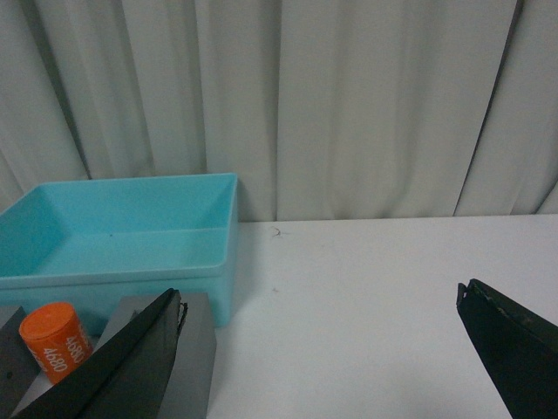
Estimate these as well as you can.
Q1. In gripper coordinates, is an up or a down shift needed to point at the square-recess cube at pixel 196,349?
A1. Move the gripper down.

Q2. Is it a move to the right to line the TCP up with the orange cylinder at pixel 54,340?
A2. no

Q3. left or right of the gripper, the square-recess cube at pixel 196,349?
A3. I'm going with left.

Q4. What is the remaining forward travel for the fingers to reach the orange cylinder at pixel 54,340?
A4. Roughly 142 millimetres ahead of the tips.

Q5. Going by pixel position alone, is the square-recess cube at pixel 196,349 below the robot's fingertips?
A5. Yes.

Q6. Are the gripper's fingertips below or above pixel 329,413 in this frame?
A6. In the frame, the gripper's fingertips are above pixel 329,413.

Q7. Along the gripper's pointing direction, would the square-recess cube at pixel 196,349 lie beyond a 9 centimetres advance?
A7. yes

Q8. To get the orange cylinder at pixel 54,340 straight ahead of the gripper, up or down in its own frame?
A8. You'd move down.

